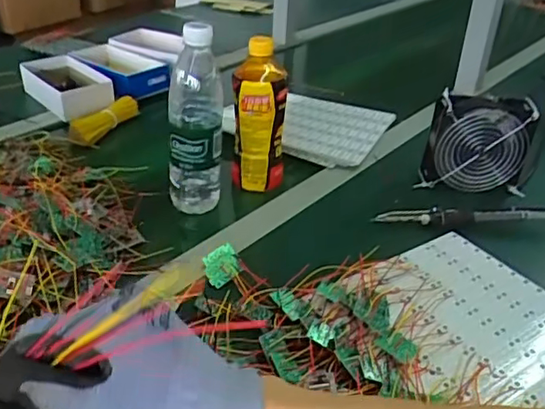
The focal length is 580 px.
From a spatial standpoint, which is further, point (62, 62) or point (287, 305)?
point (62, 62)

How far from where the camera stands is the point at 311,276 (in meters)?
0.59

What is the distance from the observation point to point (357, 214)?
0.73 meters

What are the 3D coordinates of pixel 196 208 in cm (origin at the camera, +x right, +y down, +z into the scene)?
(-9.5, 0.5, 72.5)

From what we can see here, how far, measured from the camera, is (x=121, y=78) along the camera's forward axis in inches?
37.70

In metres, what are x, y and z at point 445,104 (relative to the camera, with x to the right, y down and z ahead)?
(0.223, -0.129, 0.760)

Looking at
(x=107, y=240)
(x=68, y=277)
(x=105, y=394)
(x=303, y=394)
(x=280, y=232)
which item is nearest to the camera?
(x=105, y=394)

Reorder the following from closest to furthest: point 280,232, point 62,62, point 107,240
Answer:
point 107,240, point 280,232, point 62,62

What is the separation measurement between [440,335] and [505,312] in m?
0.09

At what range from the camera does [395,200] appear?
2.513 ft

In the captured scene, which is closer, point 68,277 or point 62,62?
point 68,277

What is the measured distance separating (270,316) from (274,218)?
0.603 ft

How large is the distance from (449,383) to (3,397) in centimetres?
38.3

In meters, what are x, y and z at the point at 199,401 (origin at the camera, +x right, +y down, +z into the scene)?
(-0.035, 0.094, 0.274)

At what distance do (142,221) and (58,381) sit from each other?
0.43m

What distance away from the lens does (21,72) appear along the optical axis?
101.2 cm

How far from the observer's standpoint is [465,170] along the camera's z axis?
79.0cm

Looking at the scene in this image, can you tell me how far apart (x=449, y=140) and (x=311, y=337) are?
37.0 cm

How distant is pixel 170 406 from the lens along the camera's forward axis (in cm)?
27.0

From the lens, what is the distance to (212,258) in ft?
2.00

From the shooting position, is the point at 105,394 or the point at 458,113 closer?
the point at 105,394

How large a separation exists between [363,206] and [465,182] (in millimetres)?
155

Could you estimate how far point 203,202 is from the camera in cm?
72.8
